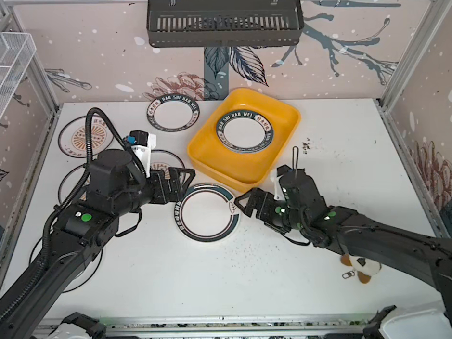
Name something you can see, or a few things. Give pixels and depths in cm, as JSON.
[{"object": "black hanging wire basket", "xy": [275, 20], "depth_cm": 95.2}]
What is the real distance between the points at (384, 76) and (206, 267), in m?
0.871
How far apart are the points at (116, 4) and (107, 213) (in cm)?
66.5
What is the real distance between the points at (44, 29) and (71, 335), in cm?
83.7
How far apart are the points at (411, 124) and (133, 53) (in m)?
0.921
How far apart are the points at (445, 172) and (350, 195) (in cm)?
26.5
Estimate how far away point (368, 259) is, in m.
0.582
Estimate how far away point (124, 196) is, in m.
0.628
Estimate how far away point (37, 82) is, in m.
1.152
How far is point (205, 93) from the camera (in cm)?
123.5
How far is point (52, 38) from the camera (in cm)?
107.4
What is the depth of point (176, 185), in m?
0.667
